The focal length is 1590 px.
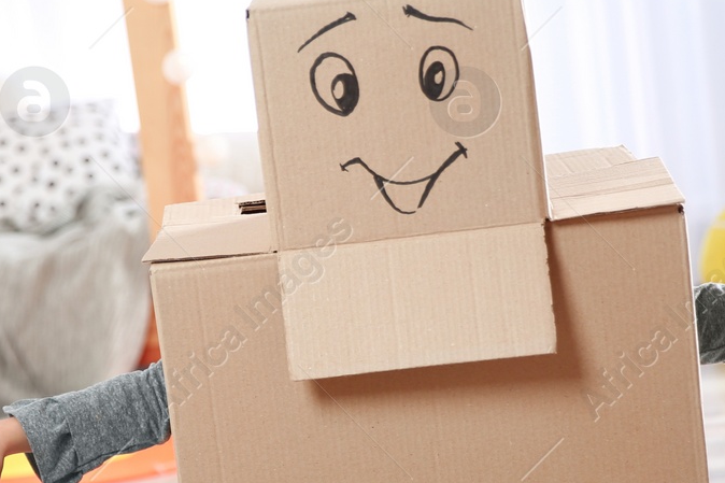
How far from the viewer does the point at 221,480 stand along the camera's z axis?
4.63ft

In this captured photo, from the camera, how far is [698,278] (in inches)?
149

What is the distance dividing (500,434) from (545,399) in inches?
2.0

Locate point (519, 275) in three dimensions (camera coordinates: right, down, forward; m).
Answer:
(0.13, 0.03, 1.36)

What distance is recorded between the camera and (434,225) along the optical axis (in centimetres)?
135

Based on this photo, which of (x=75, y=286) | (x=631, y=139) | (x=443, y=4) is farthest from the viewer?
(x=631, y=139)

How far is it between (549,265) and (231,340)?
286 mm

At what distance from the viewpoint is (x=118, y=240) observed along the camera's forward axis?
330 centimetres

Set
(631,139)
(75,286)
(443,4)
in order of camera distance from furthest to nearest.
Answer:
(631,139)
(75,286)
(443,4)

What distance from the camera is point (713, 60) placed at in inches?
152

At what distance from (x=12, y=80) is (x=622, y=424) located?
3025mm

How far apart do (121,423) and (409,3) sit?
481mm

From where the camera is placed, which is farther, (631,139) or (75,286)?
(631,139)

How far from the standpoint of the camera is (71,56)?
4.27 m

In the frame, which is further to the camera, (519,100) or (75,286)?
(75,286)

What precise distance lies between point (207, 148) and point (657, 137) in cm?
116

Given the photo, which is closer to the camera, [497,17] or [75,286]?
[497,17]

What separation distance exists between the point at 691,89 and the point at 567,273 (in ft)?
8.53

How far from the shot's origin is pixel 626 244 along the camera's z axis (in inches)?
55.1

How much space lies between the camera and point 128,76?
4.29 metres

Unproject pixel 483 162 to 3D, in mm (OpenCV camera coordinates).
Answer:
(101, -66, 1355)

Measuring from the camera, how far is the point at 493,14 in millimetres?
1345

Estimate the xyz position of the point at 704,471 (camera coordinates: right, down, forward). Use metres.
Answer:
(0.30, 0.20, 1.42)
